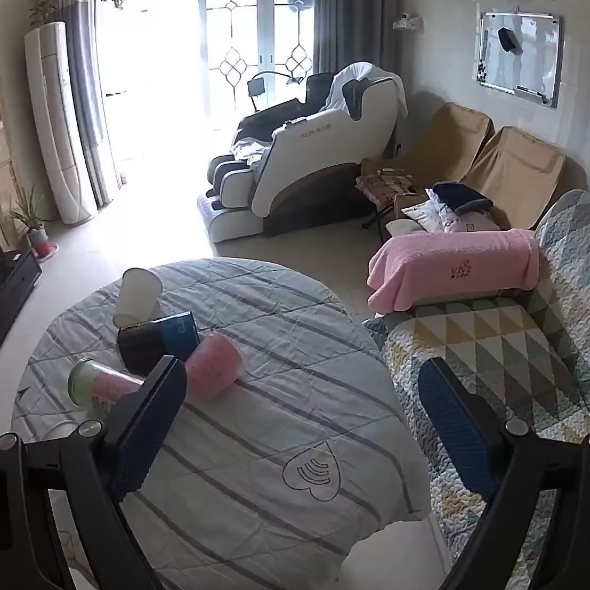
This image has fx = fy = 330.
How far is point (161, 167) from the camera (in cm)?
304.8
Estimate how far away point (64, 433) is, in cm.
25.4
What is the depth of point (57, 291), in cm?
160.6
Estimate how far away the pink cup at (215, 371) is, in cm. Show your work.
True span ≈ 6.0 cm
Edges: (190, 355), (232, 383)
Span in pixels = √((232 - 190)² + (383 - 355)²) = 50 px
Depth = focal length × true span / span in pixels = 330 × 6.0 / 50 = 39.6 cm
